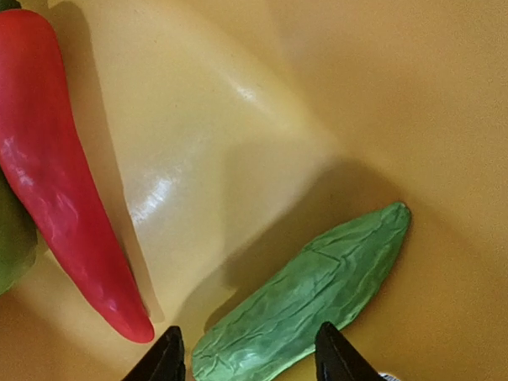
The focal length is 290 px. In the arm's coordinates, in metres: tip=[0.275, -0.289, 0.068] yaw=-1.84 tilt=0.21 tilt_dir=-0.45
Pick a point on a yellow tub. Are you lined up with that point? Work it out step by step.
Yellow tub: at (254, 114)
Going straight down, the gripper lands at: (249, 309)
Error right in the image ~ 0.005 m
Error up in the image ~ 0.076 m
Image right, in the arm's axes = (cos(yaw), sin(yaw)) = (cos(-1.84), sin(-1.84)) = (-0.266, -0.964)
Image up, in the arm's axes = (-sin(yaw), cos(yaw)) = (0.964, -0.266)
Move = error right * image right + error up * image up = 0.005 * (-0.266, -0.964) + 0.076 * (0.964, -0.266) = (0.072, -0.025) m
New position = tip + move = (0.275, -0.289) + (0.072, -0.025) = (0.347, -0.314) m
Length of the move = sqrt(0.072**2 + (-0.025)**2) = 0.076 m
Lined up (within 0.02 m)? 0.076 >= 0.02, so no
